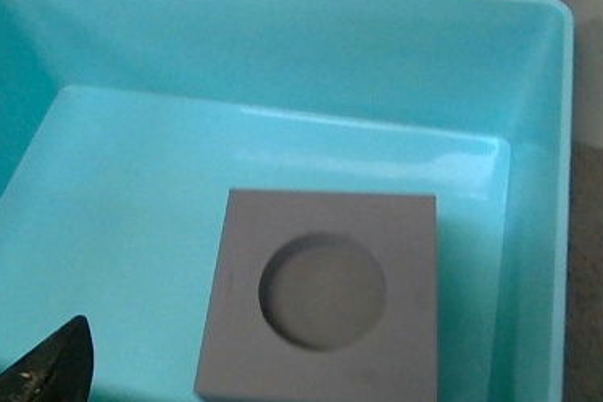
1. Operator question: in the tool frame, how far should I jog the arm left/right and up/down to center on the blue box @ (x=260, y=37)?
Left by 1.0 inches; down by 1.4 inches.
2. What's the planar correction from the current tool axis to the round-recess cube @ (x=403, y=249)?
Right by 1.5 inches; down by 3.2 inches.
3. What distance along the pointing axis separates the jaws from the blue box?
10.9 inches.
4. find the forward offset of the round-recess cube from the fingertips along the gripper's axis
5.4 inches.
